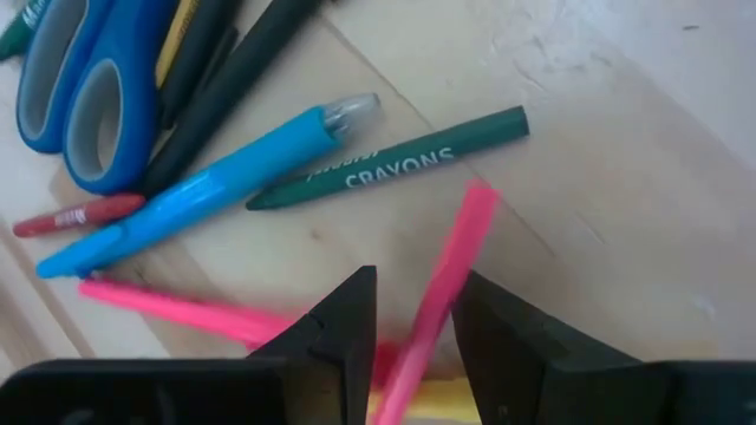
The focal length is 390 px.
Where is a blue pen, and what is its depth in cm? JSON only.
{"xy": [202, 177], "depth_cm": 12.1}
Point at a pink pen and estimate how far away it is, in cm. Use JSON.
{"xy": [455, 255], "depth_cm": 10.1}
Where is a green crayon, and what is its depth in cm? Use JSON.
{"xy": [390, 159], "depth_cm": 10.6}
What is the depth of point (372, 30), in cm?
10.9
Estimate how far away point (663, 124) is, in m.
0.09
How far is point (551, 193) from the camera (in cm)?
9.9
